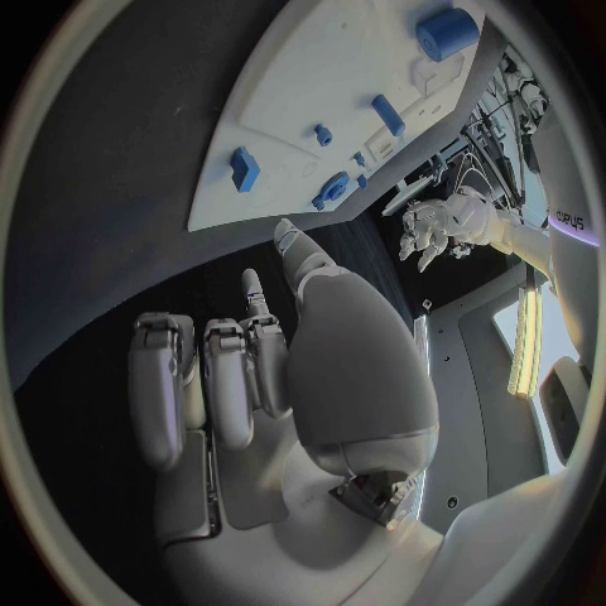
deeper object, point (437, 330) vs point (351, 186): point (437, 330)
point (169, 168) z-depth: 9.1 cm
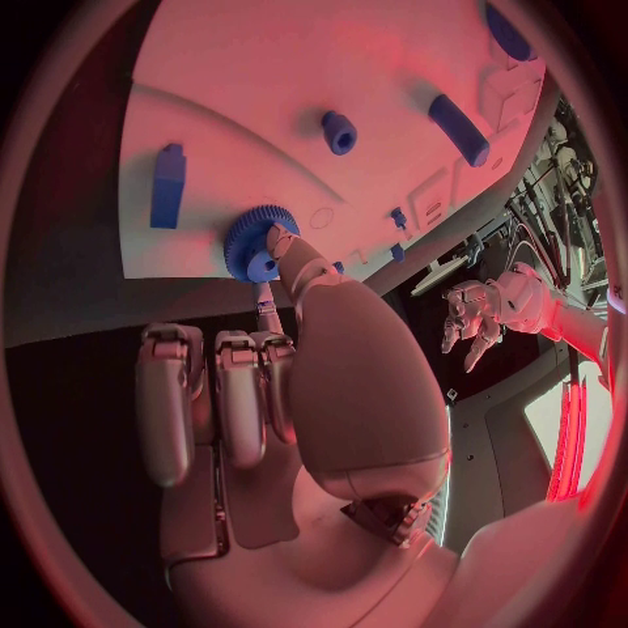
deeper object, point (376, 186) vs point (213, 192): point (376, 186)
point (377, 152) z-depth: 9.2 cm
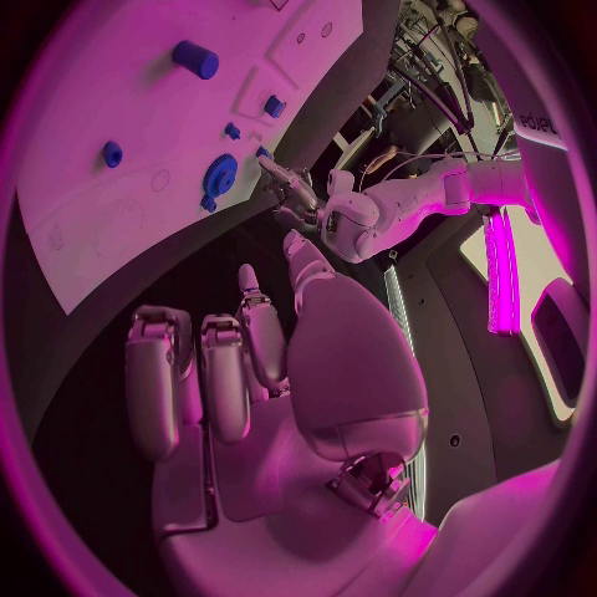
deeper object, point (225, 142) vs point (173, 231): point (173, 231)
point (417, 275) z-depth: 196.6 cm
